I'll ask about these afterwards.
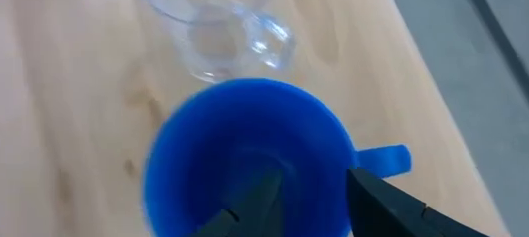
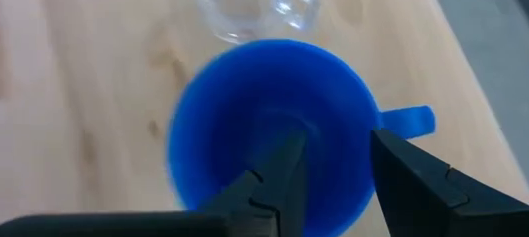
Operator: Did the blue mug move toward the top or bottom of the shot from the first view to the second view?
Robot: Top.
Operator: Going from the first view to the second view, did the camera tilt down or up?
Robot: Down.
